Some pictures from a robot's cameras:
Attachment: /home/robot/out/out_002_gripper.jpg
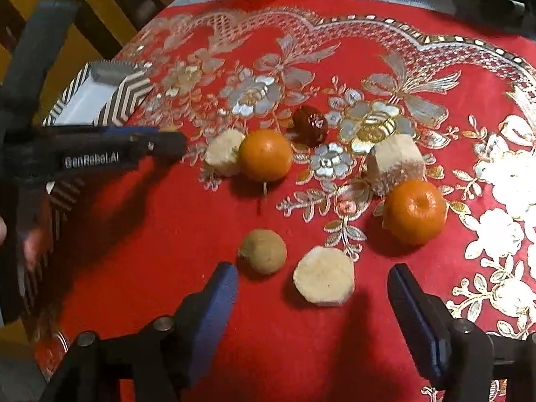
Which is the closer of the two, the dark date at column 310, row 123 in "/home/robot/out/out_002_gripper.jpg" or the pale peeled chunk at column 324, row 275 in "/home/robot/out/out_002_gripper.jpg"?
pale peeled chunk
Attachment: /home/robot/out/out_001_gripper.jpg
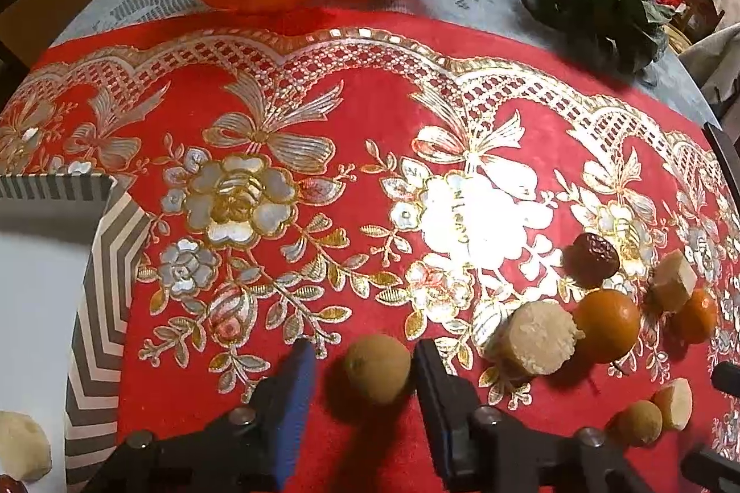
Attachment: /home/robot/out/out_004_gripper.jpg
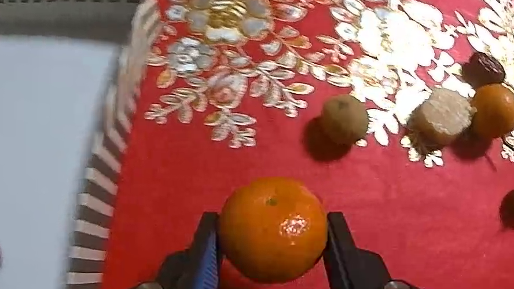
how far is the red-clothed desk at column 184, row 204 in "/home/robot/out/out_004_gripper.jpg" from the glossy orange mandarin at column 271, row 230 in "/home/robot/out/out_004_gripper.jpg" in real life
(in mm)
83
